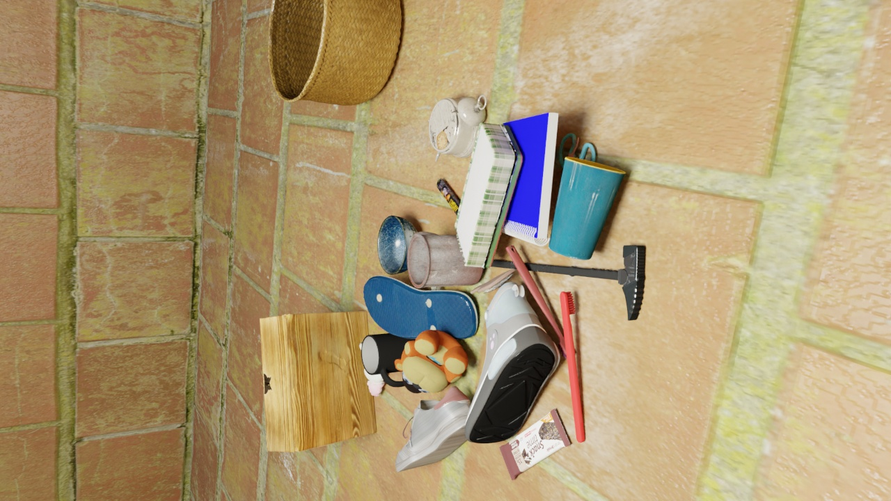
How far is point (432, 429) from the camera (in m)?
1.091
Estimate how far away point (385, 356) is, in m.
1.217
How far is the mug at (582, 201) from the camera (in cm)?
83.1
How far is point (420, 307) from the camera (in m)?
1.164
